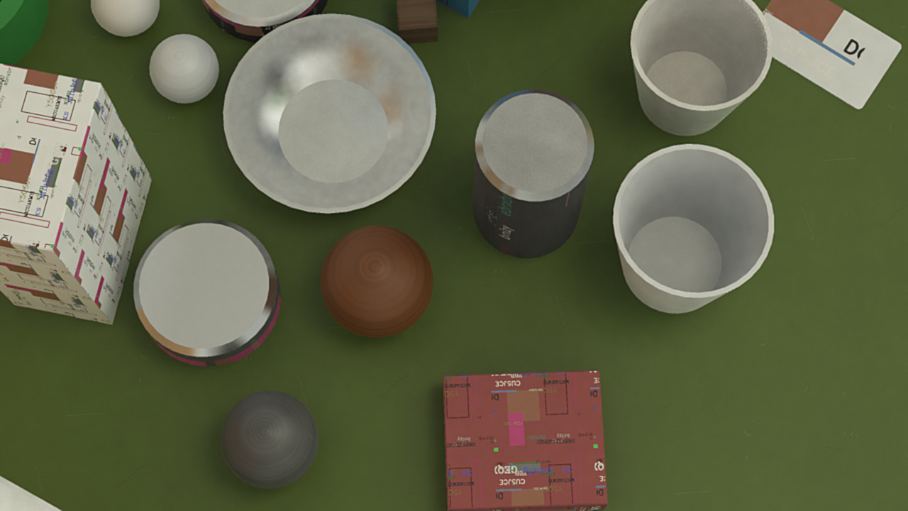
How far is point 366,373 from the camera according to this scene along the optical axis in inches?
40.52

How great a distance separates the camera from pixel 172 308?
100.4cm

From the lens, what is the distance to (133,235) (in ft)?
3.428

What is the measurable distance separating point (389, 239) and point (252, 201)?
0.376ft

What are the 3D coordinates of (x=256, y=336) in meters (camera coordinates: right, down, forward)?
(-0.117, 0.048, 1.009)

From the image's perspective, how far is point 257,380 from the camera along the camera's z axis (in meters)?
1.028

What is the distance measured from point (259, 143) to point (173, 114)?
2.48 inches

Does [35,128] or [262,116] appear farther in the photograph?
[262,116]

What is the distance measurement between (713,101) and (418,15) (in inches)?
7.63

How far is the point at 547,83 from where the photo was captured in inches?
42.58

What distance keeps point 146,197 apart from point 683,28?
35.0 cm

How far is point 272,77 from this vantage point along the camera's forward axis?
1.065 meters

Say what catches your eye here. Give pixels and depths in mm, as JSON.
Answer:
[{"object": "cup", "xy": [698, 60], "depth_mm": 1082}, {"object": "ball", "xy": [377, 281], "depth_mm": 977}]

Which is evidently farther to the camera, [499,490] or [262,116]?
[262,116]

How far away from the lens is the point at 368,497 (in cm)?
100.9

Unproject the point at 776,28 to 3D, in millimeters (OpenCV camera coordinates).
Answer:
(206, -146, 1091)

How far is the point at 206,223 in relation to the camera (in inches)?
40.11

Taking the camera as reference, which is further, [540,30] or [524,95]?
[540,30]
